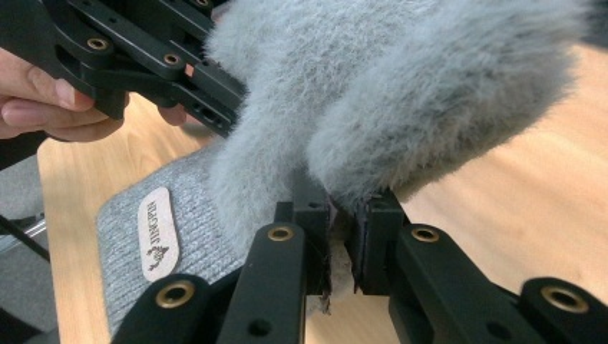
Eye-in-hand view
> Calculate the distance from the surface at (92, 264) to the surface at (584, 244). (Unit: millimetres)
423 millimetres
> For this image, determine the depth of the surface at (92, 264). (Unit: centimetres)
30.2 centimetres
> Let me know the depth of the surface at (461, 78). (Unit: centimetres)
7.3 centimetres
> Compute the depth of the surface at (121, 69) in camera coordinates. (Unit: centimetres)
10.7 centimetres
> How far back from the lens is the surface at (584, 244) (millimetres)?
231 millimetres
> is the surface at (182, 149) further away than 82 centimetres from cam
no
